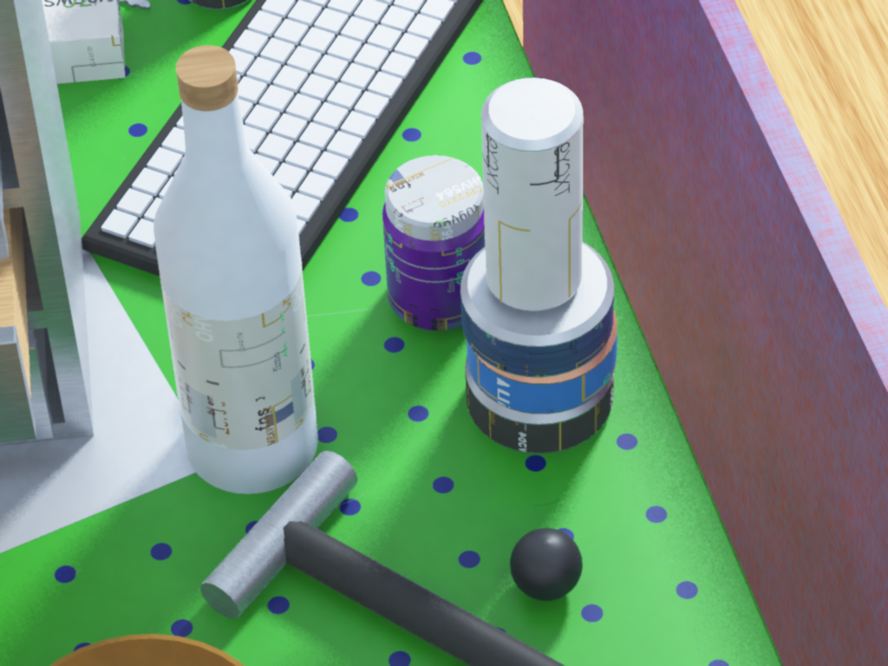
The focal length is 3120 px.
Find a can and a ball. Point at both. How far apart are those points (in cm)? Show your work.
Can: pixel (532, 192), depth ≈ 163.5 cm
Ball: pixel (545, 564), depth ≈ 168.5 cm
Difference in the image plane ≈ 19.8 cm
Depth difference = 168.5 − 163.5 = 5.0 cm
Straight-line distance = √(difference in the image plane² + depth difference²) = √(19.8² + 5.0²) = 20.4 cm
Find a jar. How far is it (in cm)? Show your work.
Position in the image: (431, 238)
Opposite edges: (433, 156), (433, 329)
Span in the image = 329 − 156 = 173 px
Actual span ≈ 10.4 cm
Depth = focal length × actual span / span in the image = 3120 × 10.4 / 173 = 187.6 cm
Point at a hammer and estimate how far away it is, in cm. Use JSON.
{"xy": [351, 573], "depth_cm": 170.0}
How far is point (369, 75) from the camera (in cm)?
196.0
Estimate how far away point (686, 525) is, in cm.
174.5
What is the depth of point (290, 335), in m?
1.688
